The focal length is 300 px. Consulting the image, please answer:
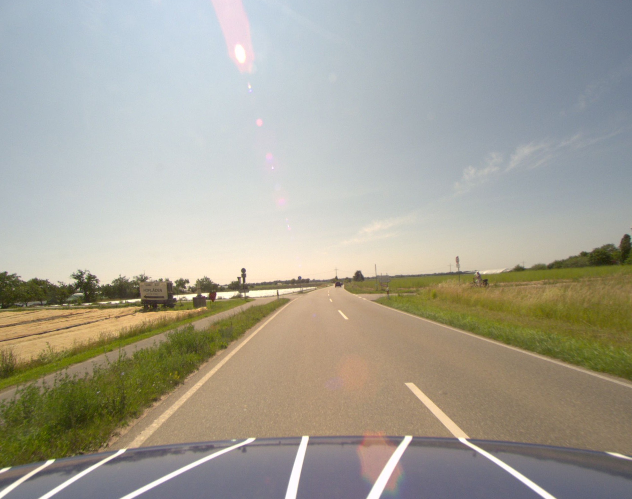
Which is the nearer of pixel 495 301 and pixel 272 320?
pixel 272 320

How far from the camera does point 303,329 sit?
10.4m

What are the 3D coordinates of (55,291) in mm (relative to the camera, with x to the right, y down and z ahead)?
(-64454, 10091, 72382)

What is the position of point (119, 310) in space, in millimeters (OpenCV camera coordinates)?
(-23148, 7035, 34425)

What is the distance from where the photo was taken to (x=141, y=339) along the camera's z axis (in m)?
12.1

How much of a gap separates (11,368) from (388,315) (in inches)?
517

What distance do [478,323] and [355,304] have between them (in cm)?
1077

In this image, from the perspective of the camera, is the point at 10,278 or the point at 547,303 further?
the point at 10,278

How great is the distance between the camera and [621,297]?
37.1 ft

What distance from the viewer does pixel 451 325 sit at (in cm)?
1012

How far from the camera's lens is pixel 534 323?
10.7 meters

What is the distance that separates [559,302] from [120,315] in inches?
1324

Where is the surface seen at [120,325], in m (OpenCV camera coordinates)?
(-14.39, 5.54, 21.43)

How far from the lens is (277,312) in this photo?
54.3ft

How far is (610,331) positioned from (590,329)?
1.82 feet

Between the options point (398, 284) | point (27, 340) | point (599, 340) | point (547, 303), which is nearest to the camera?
point (599, 340)

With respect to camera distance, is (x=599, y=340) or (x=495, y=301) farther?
(x=495, y=301)

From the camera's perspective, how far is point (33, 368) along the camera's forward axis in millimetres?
8316

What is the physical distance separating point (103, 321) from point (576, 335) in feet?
98.0

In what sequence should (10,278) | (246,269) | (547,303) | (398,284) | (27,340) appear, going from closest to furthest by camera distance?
(547,303)
(27,340)
(246,269)
(398,284)
(10,278)

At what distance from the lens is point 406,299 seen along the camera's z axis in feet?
73.9

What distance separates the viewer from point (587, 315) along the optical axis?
9.49 m

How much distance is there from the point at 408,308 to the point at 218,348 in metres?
11.2
